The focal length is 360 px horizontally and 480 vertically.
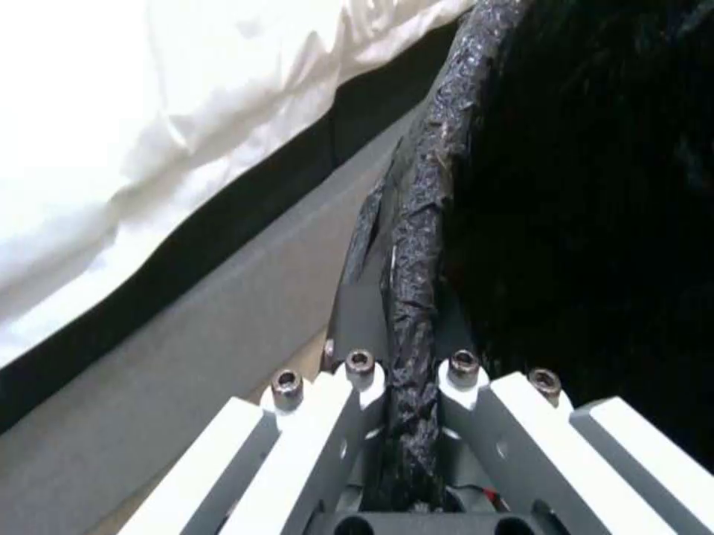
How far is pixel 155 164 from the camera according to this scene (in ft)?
0.947

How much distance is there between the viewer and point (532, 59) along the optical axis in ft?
0.460

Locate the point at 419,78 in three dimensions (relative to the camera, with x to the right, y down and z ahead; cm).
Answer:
(11.6, -28.0, 70.1)

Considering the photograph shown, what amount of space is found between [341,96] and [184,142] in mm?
273

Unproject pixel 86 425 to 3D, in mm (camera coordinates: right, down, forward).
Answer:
(-287, 121, 381)

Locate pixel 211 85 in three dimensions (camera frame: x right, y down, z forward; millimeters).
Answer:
(-129, -123, 318)

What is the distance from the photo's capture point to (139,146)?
27.0 cm

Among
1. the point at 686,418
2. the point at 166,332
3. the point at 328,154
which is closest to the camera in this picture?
the point at 686,418

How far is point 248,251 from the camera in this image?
470 mm

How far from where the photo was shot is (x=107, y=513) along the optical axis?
0.442 meters

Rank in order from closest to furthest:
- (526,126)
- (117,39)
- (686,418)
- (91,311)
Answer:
(526,126)
(686,418)
(117,39)
(91,311)

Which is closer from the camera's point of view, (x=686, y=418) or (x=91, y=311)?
(x=686, y=418)

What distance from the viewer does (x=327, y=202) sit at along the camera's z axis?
0.554m

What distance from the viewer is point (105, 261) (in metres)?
0.271

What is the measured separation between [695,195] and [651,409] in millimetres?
90

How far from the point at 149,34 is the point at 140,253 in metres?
0.124

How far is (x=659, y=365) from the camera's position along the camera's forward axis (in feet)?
0.646

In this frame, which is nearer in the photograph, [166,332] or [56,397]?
[56,397]

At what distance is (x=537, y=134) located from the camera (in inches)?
6.65

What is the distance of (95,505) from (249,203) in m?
0.322

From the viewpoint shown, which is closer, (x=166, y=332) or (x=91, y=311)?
(x=91, y=311)

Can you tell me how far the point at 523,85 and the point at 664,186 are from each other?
0.093 m

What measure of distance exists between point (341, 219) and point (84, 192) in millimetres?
378
